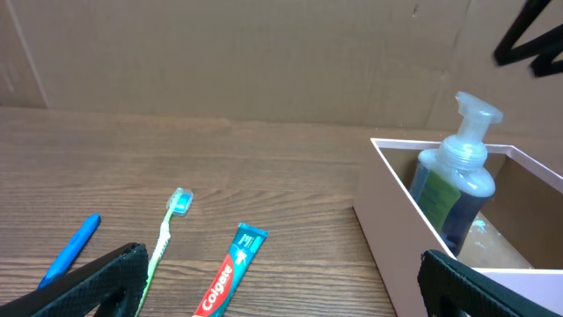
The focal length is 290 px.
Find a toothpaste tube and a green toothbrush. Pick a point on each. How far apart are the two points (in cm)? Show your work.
Toothpaste tube: at (251, 236), depth ≈ 31.5 cm
Green toothbrush: at (180, 199), depth ≈ 35.8 cm
Gap across the image ≈ 9.9 cm
Depth gap = 35.8 - 31.5 = 4.3 cm
Total distance = √(gap across the image² + depth gap²) = √(9.9² + 4.3²) = 10.8 cm
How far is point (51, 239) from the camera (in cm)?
30.0
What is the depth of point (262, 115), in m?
0.613
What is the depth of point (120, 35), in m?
0.517
